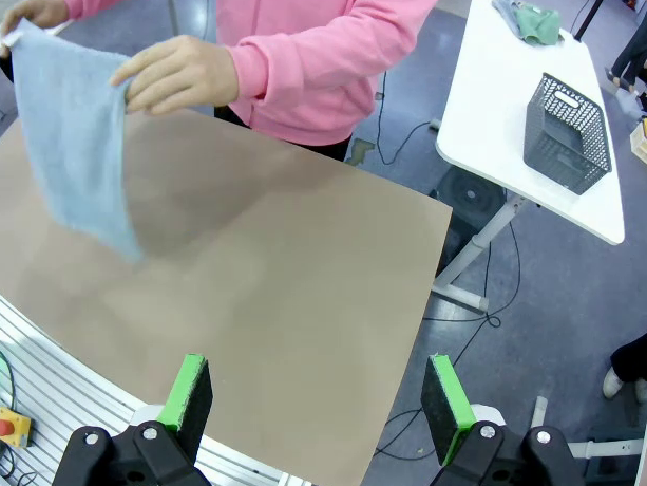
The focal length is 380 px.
Query: Compute the depth of the basket near <568, 133> in camera coordinates. Tell me briefly.
Result: Depth: 959 mm.
Query: what is distance of point <463, 52> to the camera
Tell me briefly.
Result: Maybe 1081 mm.
Query: Can you tell me which is farther away, point <595, 416> or point <325, 221>? Tell me briefly.
Result: Point <595, 416>, by depth.
Query: Roughly how far is the basket near <568, 133> from point <595, 416> in the actual scene? Tell me briefly.
Result: 1418 mm
